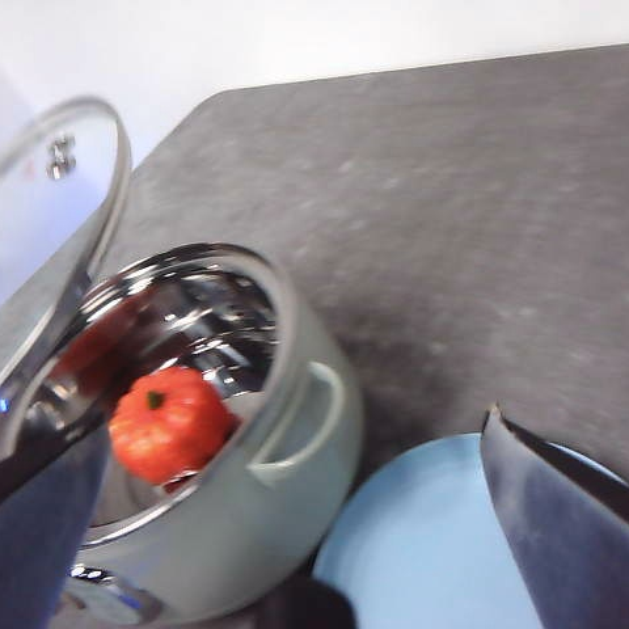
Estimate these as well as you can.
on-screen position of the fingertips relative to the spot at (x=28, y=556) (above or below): above
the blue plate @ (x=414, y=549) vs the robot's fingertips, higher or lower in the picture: lower
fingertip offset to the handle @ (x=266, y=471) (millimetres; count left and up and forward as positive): (+15, -115, +140)
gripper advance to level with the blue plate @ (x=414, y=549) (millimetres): 171
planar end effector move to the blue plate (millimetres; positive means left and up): (-73, -195)
